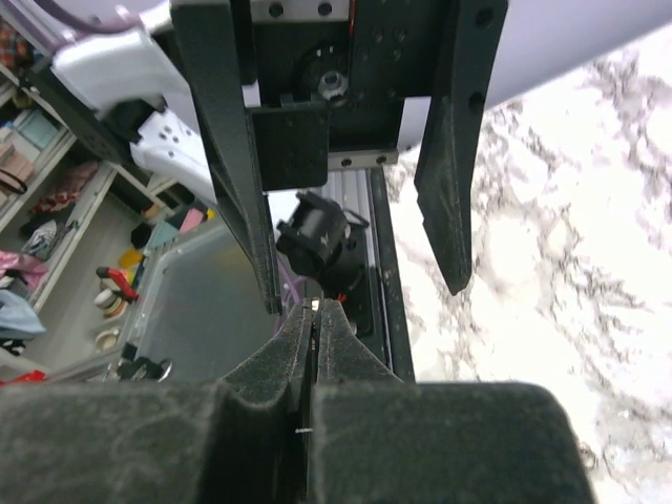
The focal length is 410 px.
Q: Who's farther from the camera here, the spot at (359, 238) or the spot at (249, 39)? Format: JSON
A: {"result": "spot at (359, 238)"}
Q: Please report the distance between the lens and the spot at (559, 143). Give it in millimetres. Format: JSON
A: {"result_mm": 541}
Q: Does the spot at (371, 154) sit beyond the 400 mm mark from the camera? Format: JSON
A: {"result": false}
